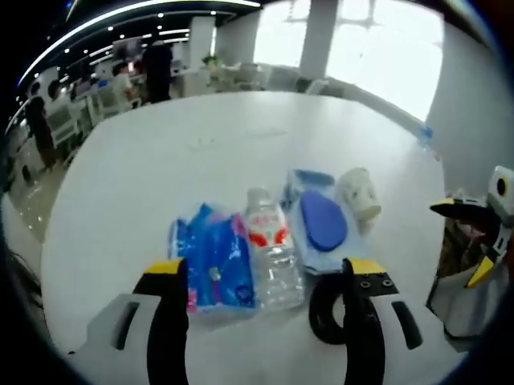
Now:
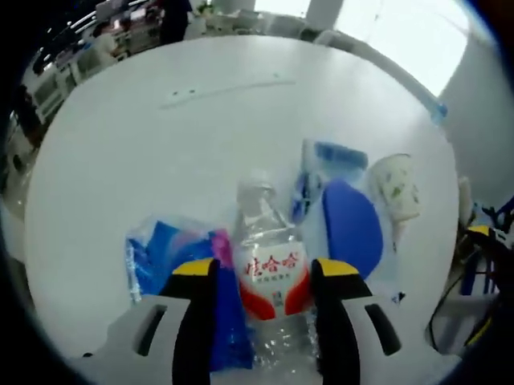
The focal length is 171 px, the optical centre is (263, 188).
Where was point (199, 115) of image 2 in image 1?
[219, 156]
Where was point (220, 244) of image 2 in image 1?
[237, 222]
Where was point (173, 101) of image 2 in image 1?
[198, 146]
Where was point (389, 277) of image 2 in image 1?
[359, 252]
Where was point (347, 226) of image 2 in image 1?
[316, 216]
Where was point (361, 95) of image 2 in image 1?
[343, 135]
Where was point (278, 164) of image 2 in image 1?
[272, 186]
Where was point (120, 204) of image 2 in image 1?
[164, 206]
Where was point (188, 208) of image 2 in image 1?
[215, 209]
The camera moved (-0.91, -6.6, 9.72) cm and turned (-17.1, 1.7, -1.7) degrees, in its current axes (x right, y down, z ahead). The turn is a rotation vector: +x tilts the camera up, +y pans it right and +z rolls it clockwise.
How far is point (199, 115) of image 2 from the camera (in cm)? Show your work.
Match in image 1: (219, 156)
Lens distortion: too large to triangulate
Depth by eye ~ 22.5 cm
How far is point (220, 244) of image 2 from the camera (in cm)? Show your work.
Match in image 1: (237, 222)
Lens distortion: small
Corrected for the turn = (237, 222) rotated by (17.1, -1.7, 1.7) degrees = (232, 170)
Disparity in y = 170 - 244 = -74 px
Pixels from centre = 170 - 188 = -18 px
Depth = (focal length * move down - pixels from centre * move ahead) / disparity = (171 * (-6.6) - (-18) * 9.72) / (-74) = (-1128.6 - (-174.96)) / (-74) = -953.64 / (-74) = 12.9 cm
